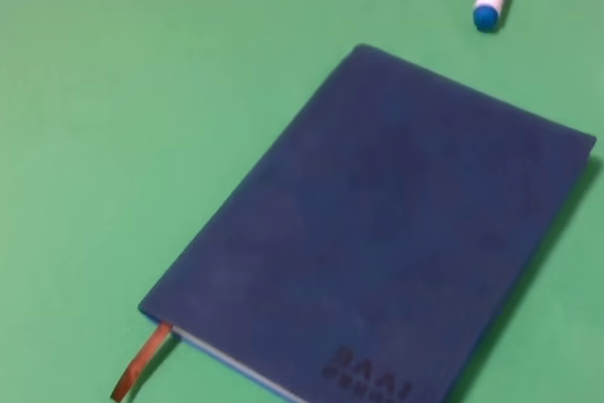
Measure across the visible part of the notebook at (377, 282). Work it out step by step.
True span ≈ 15.2 cm
Edges: (230, 196), (478, 342)
Span in the image = sqrt((478 - 230)^2 + (342 - 196)^2) = 288 px
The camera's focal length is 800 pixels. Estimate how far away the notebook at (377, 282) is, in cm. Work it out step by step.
Distance from the camera = focal length * true span / span in the image = 800 * 15.2 / 288 = 42.2 cm
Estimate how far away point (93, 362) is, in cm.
39.3
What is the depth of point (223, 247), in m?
0.412
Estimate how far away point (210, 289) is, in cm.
39.9
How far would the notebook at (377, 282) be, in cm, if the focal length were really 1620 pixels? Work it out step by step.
Distance from the camera = focal length * true span / span in the image = 1620 * 15.2 / 288 = 85.5 cm
